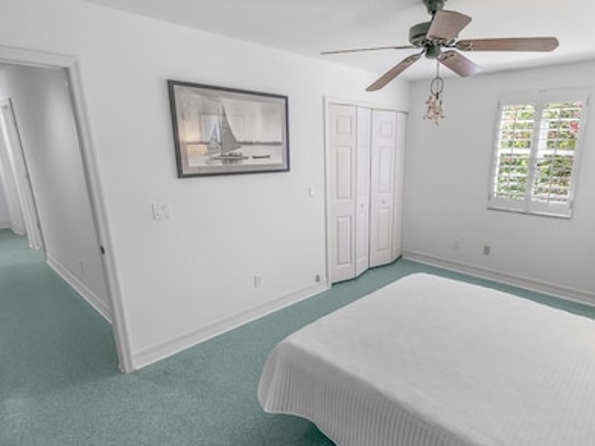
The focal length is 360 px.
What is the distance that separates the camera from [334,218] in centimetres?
397

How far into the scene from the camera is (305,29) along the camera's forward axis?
8.50 feet

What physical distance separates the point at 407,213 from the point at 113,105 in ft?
11.3

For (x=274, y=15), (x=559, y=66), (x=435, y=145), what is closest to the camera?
(x=274, y=15)

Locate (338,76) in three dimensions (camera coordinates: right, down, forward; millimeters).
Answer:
(462, -1458, 3674)

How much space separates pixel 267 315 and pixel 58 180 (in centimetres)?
247

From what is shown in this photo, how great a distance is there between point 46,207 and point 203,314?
9.14ft

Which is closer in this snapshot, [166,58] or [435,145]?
[166,58]

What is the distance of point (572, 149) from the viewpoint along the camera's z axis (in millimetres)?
3092

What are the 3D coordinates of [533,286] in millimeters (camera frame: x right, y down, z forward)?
(2624, 707, 3548)

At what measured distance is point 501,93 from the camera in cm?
354

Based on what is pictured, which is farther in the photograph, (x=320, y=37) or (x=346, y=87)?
(x=346, y=87)

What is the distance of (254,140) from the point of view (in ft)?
10.5

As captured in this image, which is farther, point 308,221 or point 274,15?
point 308,221

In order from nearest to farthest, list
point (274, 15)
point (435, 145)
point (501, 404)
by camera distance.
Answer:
1. point (501, 404)
2. point (274, 15)
3. point (435, 145)

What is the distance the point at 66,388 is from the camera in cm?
270

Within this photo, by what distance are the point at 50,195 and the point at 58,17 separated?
2683mm

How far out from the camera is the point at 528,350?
1.59m

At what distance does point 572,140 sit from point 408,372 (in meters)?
3.04

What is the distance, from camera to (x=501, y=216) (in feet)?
12.2

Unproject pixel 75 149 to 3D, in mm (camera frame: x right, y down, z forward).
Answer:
(-1733, -586, 3422)

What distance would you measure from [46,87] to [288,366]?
3351mm

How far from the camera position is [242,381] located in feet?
8.46
